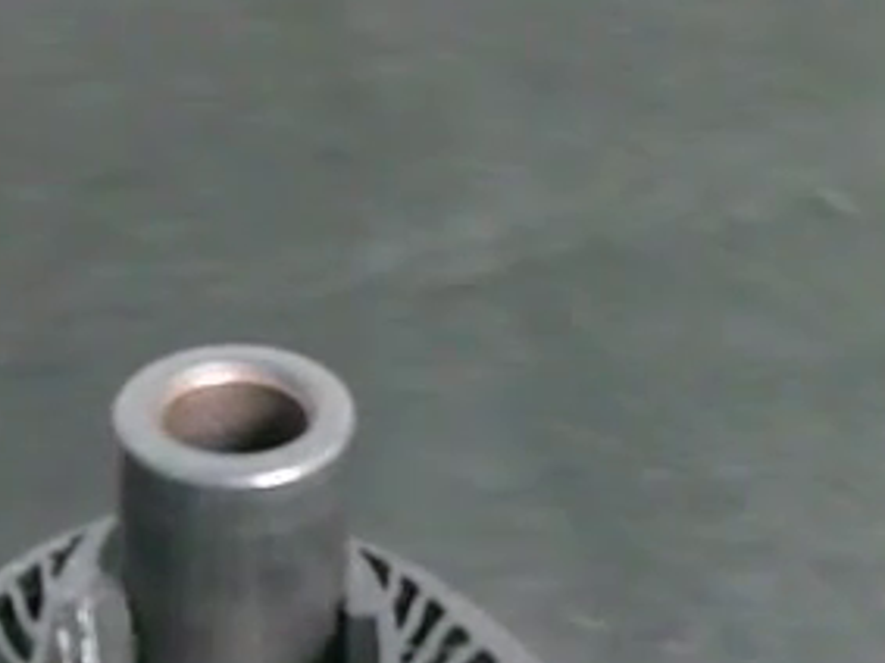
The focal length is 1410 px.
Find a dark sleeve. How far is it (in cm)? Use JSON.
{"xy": [229, 498], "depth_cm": 11.4}
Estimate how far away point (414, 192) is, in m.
0.295
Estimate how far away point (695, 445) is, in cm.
26.1
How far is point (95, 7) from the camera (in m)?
0.326
